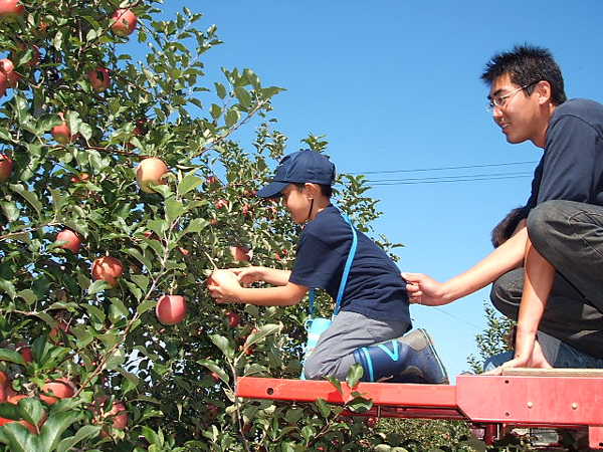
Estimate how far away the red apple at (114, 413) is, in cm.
239.3
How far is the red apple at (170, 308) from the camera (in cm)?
269.5
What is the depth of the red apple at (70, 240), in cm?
264.8
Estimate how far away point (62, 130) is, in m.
2.725
